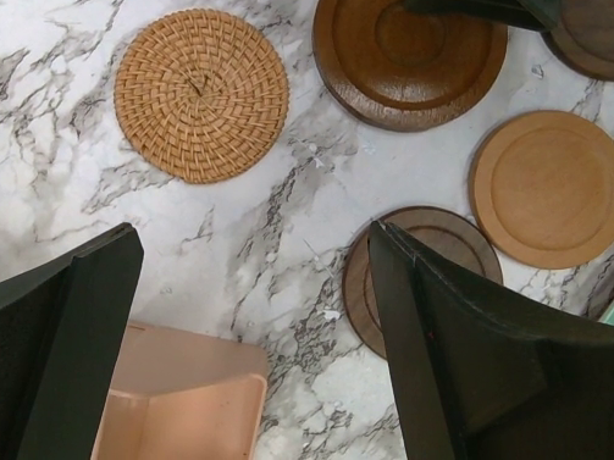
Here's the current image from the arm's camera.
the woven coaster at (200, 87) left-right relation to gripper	left
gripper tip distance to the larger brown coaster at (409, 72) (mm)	163
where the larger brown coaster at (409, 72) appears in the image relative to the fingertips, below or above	above
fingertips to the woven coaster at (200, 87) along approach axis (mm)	129
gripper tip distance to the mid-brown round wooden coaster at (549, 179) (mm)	202
